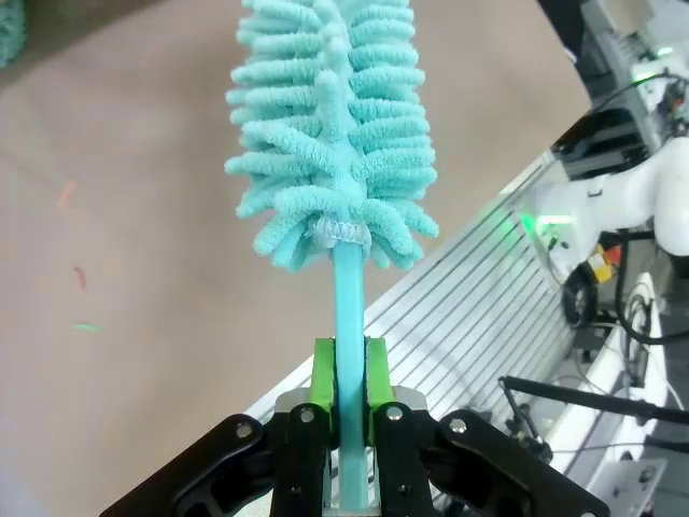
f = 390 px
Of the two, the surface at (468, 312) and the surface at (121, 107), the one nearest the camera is the surface at (121, 107).
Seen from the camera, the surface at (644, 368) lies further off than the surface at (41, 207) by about 0.526 m.
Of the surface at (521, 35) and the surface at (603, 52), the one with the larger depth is the surface at (603, 52).
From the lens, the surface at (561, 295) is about 0.830 m away.
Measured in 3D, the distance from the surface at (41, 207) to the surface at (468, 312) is 0.686 m.
